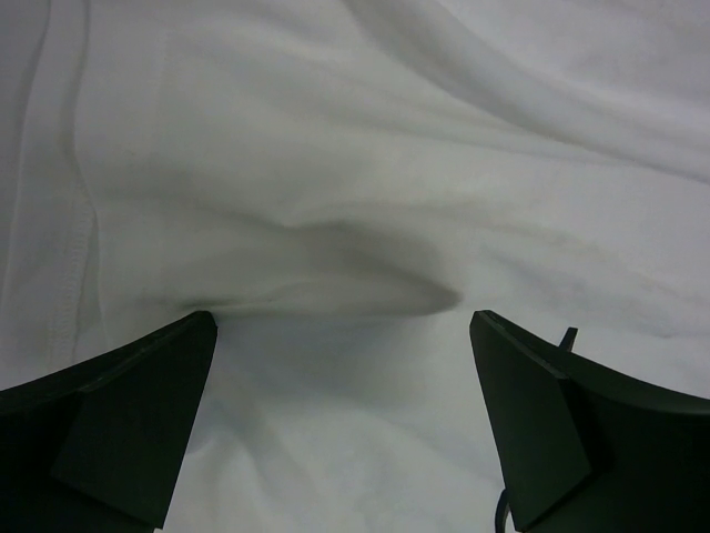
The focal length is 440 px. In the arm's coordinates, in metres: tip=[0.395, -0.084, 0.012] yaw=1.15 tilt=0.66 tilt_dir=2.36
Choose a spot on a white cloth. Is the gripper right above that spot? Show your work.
White cloth: at (334, 168)
Spot straight below the gripper: (333, 308)
Offset right in the picture ~ 0.000 m
Offset up in the picture ~ 0.051 m
Picture right, in the arm's axes = (cos(yaw), sin(yaw)) = (cos(1.15), sin(1.15)) = (0.408, 0.913)
Picture up, in the arm's axes = (-sin(yaw), cos(yaw)) = (-0.913, 0.408)
Move = offset right * picture right + offset up * picture up = 0.000 * (0.408, 0.913) + 0.051 * (-0.913, 0.408) = (-0.047, 0.021) m
Goal = tip + move = (0.395, -0.084) + (-0.047, 0.021) = (0.348, -0.063) m
Length of the move = sqrt((-0.047)**2 + 0.021**2) = 0.051 m
Lined up (within 0.02 m)? 0.051 >= 0.02, so no
